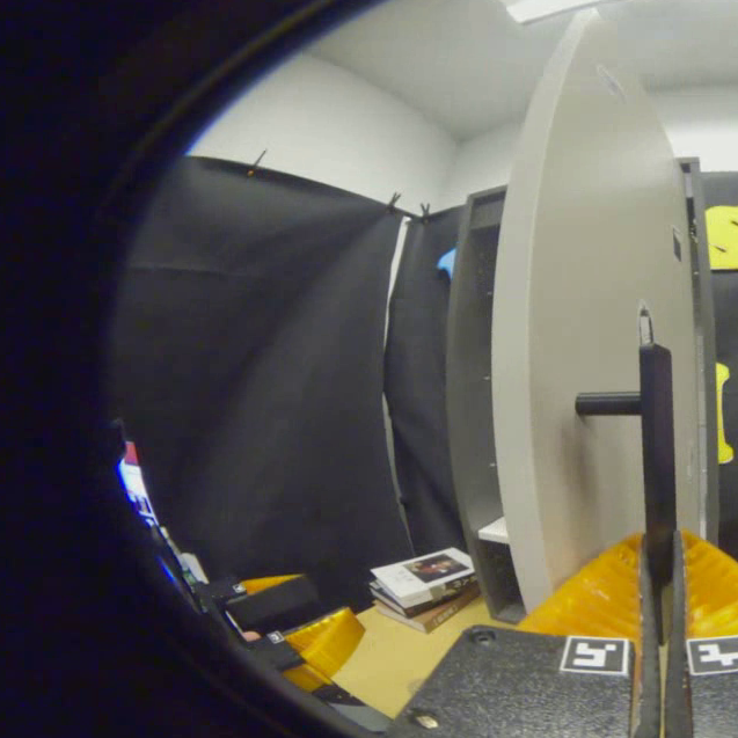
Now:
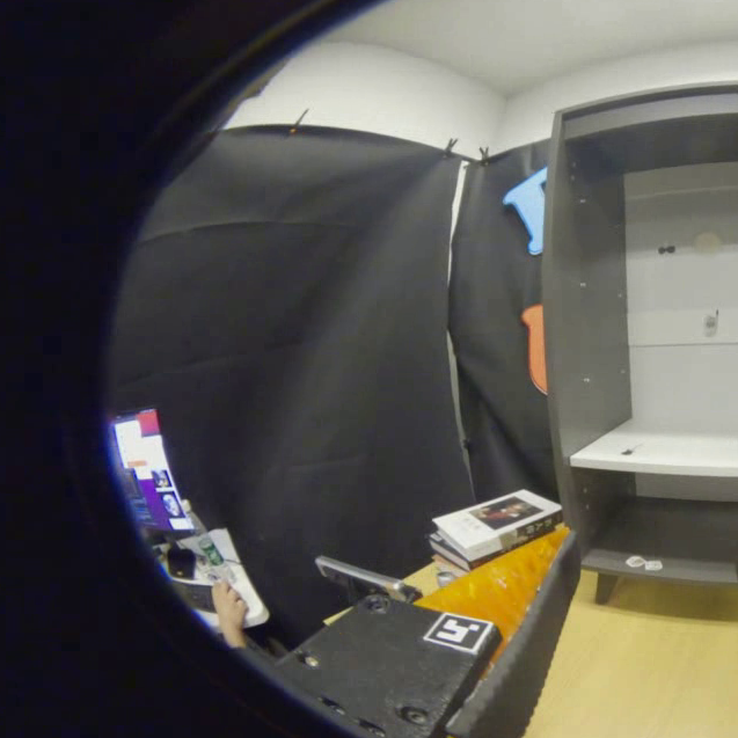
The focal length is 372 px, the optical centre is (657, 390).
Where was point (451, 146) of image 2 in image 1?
[394, 201]
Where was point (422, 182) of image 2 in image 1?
[364, 239]
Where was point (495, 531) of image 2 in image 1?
[426, 584]
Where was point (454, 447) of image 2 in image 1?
[391, 504]
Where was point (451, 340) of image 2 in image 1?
[386, 401]
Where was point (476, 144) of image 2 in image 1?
[419, 198]
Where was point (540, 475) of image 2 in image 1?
[469, 533]
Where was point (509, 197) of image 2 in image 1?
[443, 261]
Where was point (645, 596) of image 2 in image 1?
hidden
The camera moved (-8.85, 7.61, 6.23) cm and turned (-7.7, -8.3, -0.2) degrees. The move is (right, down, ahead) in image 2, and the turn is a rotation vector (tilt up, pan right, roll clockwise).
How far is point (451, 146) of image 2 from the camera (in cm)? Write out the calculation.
Same point in image 1: (394, 201)
Lens distortion: too large to triangulate
Estimated depth ≈ 93.8 cm
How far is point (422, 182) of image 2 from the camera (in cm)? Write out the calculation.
Same point in image 1: (364, 239)
Lens distortion: too large to triangulate
Estimated depth ≈ 89.8 cm
